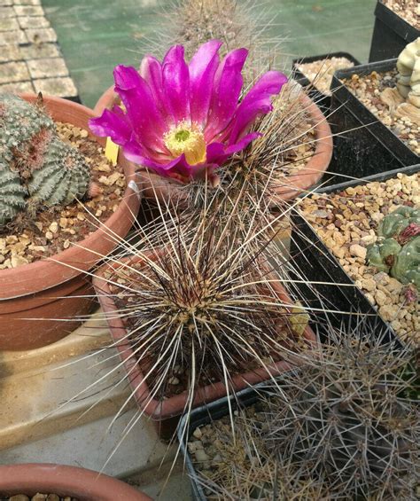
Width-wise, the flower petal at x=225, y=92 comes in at 0.011 metres.
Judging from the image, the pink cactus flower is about 0.084 metres long.
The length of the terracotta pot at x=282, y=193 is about 0.123 metres.
